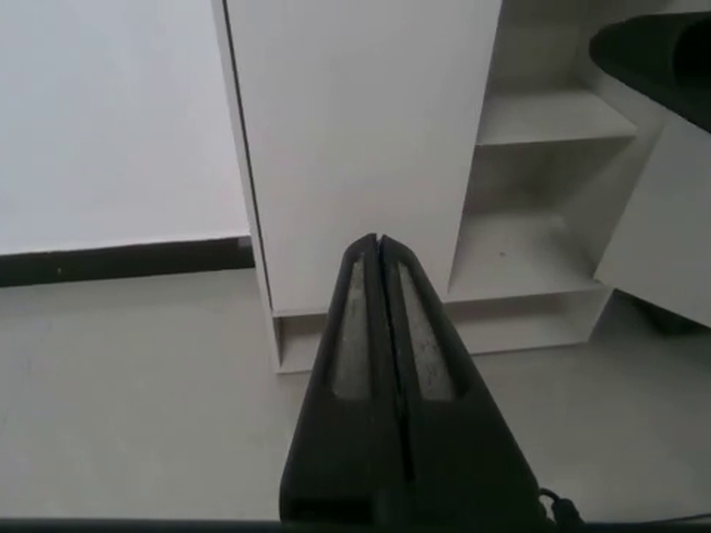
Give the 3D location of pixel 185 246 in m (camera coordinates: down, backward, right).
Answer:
(-0.032, -0.762, -0.271)

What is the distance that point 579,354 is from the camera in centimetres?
71.4

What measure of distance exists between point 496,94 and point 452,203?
218 millimetres

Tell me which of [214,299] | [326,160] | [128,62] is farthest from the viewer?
[214,299]

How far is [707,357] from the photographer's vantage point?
718 mm

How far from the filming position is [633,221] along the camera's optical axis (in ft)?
1.80

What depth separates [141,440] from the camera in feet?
1.96

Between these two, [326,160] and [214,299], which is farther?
[214,299]

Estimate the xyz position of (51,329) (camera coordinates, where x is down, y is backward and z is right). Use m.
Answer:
(0.095, -0.707, -0.459)

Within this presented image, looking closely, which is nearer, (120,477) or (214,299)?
(120,477)

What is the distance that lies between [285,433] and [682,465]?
492 millimetres

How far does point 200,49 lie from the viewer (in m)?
0.60

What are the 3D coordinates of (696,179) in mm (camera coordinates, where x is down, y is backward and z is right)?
(-87, -493, 341)

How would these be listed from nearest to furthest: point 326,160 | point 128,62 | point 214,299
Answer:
point 326,160 < point 128,62 < point 214,299

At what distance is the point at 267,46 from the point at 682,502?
66.0 centimetres

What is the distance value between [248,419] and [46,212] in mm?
431

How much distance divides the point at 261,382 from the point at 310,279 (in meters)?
0.20

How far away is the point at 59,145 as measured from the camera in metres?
0.65

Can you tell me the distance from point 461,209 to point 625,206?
212 millimetres

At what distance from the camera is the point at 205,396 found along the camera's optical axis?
0.64 meters

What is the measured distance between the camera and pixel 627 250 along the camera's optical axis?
0.57 meters

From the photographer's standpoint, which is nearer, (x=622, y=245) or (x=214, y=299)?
(x=622, y=245)

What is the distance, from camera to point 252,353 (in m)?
0.69
